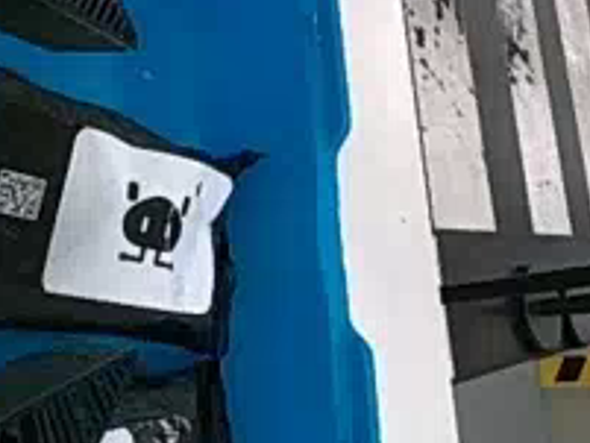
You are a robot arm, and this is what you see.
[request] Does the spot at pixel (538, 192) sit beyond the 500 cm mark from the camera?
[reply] no
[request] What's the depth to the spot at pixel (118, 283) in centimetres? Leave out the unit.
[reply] 21.8
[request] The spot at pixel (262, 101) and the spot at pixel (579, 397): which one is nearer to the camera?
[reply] spot at pixel (262, 101)
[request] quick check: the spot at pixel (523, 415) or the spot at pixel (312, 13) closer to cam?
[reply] spot at pixel (312, 13)
